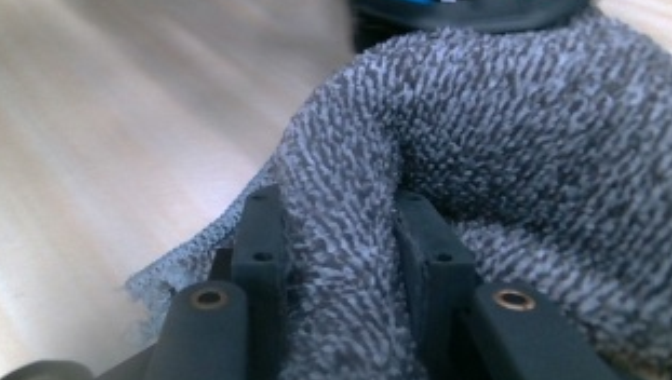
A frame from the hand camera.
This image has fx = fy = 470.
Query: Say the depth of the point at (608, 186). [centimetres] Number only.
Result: 8.6
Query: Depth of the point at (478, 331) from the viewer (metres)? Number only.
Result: 0.068
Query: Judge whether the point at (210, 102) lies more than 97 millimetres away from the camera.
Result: yes
